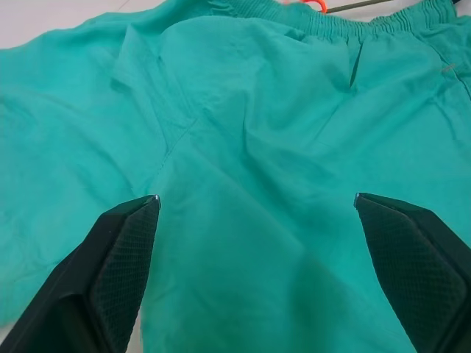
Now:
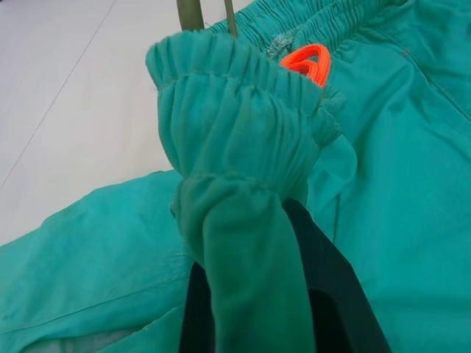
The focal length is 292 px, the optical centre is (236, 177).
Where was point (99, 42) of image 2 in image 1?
out of view
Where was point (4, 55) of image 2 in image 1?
out of view
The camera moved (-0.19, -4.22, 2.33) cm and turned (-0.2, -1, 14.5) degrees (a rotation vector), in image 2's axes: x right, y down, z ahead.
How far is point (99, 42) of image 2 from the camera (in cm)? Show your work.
Same point in image 1: out of view, so can't triangulate
Estimated depth ≈ 33.6 cm
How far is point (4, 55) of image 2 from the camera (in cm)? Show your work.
Same point in image 1: out of view, so can't triangulate
Estimated depth ≈ 37.2 cm
